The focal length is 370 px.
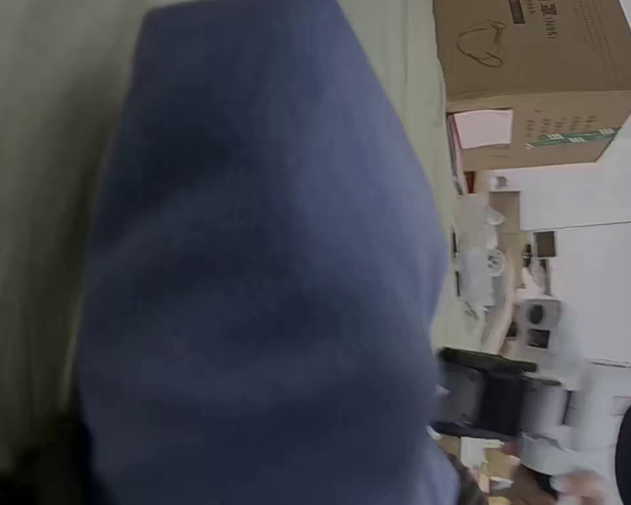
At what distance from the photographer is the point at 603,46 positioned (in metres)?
0.58

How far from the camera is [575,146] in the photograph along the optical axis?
0.82 meters

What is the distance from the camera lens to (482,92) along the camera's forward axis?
70.9 cm

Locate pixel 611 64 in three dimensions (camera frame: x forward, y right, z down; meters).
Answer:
(0.572, 0.633, -0.428)

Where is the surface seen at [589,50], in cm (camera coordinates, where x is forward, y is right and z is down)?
(59.8, 59.4, -46.7)

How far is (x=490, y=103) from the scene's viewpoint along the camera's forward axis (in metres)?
0.70

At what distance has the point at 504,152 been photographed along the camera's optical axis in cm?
91.0

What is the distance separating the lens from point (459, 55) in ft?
2.43

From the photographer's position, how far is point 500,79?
69.2cm

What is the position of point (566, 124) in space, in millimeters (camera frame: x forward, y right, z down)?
(721, 594, -315)

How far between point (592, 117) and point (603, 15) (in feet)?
0.90

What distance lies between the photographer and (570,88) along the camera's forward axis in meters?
0.62

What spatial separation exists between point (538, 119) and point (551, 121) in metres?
0.04

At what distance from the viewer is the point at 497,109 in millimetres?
710
